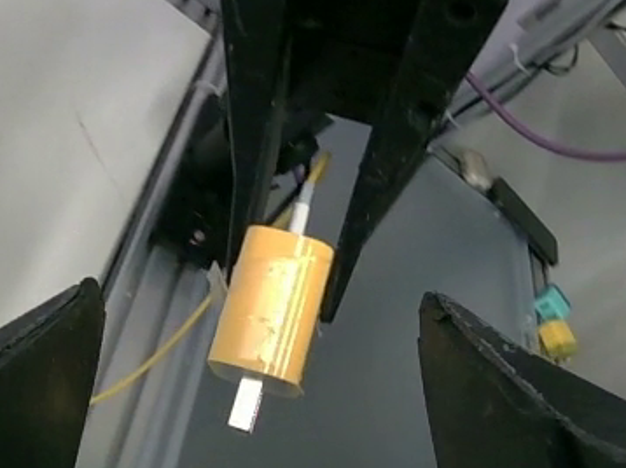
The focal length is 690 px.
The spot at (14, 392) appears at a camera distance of 99 millimetres.
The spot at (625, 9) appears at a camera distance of 726 millimetres.
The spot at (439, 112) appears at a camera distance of 196 millimetres.
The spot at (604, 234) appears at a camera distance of 1159 millimetres.
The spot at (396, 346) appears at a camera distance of 697 millimetres.
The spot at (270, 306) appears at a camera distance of 194 millimetres.
